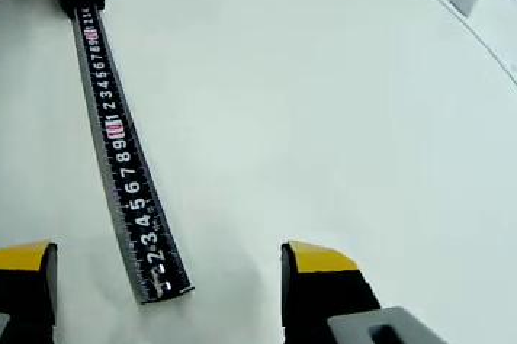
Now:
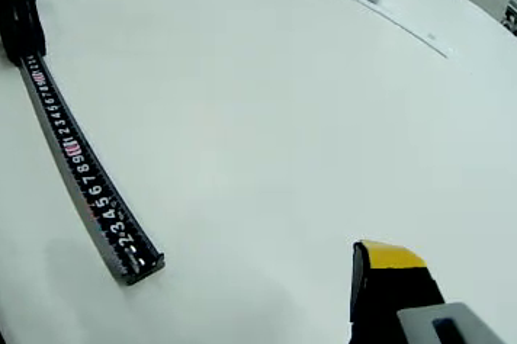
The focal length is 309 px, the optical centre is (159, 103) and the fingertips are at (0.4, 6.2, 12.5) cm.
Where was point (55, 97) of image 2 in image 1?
[106, 62]
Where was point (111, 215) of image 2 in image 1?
[144, 222]
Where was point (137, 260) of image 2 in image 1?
[163, 283]
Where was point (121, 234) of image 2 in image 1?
[151, 248]
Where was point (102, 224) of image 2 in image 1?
[132, 232]
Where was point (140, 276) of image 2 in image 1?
[161, 299]
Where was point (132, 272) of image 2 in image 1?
[154, 295]
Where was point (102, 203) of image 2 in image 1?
[137, 206]
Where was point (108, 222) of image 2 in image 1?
[139, 231]
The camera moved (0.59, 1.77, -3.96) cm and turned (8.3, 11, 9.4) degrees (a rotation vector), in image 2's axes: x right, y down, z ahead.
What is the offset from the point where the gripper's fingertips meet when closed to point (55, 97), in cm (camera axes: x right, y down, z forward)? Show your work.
In image 1: (106, 62)
Lens distortion: small
Without the rotation = (106, 62) rotated by (-8.3, -11, -9.4) degrees = (40, 121)
Parallax in y = 121 - 97 = 24 px
Pixels from centre = 121 - 103 = 18 px
Depth = (focal length × move down - pixels from centre × move ahead) / parallax = (309 × 1.77 - 18 × (-3.96)) / 24 = (546.93 - (-71.28)) / 24 = 618.21 / 24 = 25.8 cm
Right of the camera ≈ -9.0 cm
Down from the camera ≈ -0.4 cm
From the fingertips = (right, down, depth) - fingertips = (-9.0, -0.4, 25.8) - (0.4, 6.2, 12.5) = (-9.4, -6.6, 13.3) cm
Between the fingers? no
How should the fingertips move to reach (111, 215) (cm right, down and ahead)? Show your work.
In image 1: (144, 222)
Lens distortion: small
Without the rotation = (144, 222) rotated by (-8.3, -11, -9.4) degrees = (106, 286)
Parallax in y = 286 - 215 = 71 px
Pixels from centre = 286 - 103 = 183 px
Depth = (focal length × move down - pixels from centre × move ahead) / parallax = (309 × 1.77 - 183 × (-3.96)) / 71 = (546.93 - (-724.68)) / 71 = 1271.61 / 71 = 17.9 cm
Right of the camera ≈ -3.0 cm
Down from the camera ≈ 6.9 cm
From the fingertips = (right, down, depth) - fingertips = (-3.0, 6.9, 17.9) - (0.4, 6.2, 12.5) = (-3.4, 0.7, 5.4) cm
Between the fingers? no
